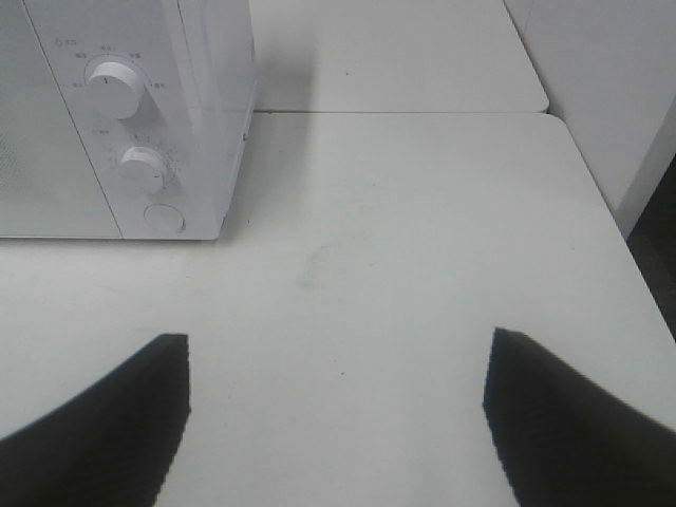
The knob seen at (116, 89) sits toward which compass direction, east or west, if this photo was taken with the camera level and looking south? Answer: east
Which edge of the image, left or right, is the gripper closer to than the knob is? Answer: right
If the image is revealed gradually from the bottom up, which of the knob or the round button seen at (163, 217) appears first? Answer: the round button
